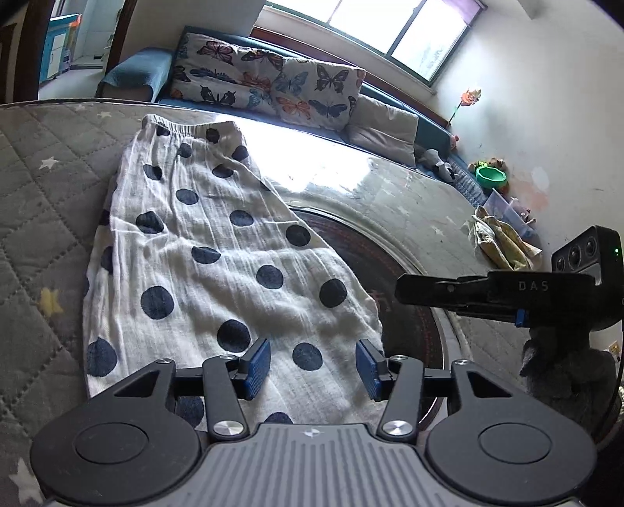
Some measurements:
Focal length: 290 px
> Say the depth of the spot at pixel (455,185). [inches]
The spot at pixel (455,185) sits about 82.0 inches away.
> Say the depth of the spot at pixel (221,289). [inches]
The spot at pixel (221,289) sits about 7.0 inches away.
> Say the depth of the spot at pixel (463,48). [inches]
The spot at pixel (463,48) sits about 78.8 inches away.
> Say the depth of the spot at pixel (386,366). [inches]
The spot at pixel (386,366) sits about 4.1 inches away.
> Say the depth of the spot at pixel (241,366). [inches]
The spot at pixel (241,366) sits about 4.1 inches away.
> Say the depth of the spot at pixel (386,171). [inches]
The spot at pixel (386,171) sits about 20.0 inches away.
